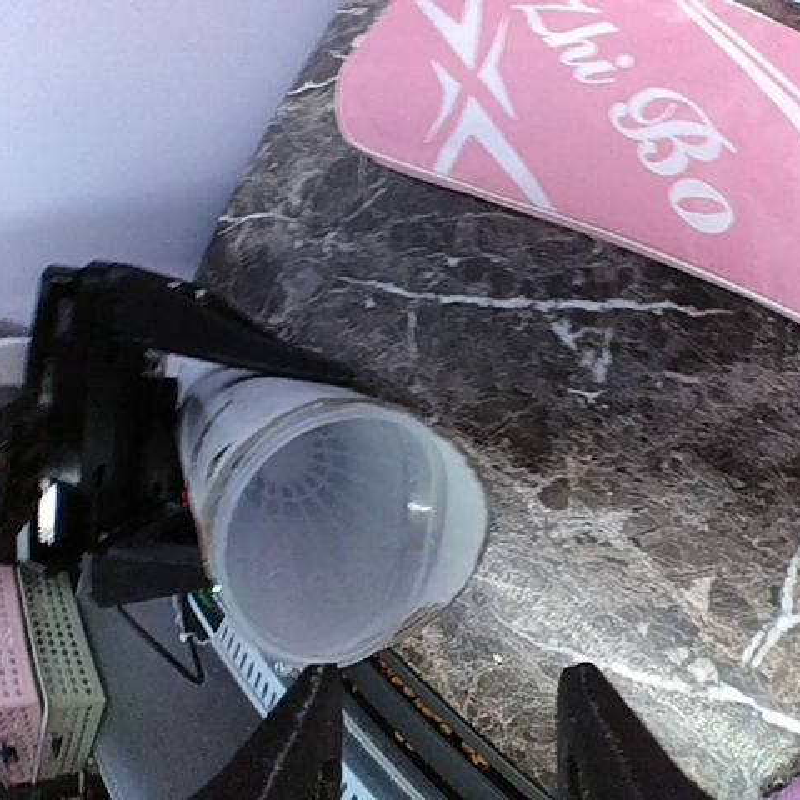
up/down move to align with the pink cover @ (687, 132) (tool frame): Up by 4.0 in
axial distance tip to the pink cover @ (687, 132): 8.9 in
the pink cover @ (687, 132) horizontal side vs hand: Right
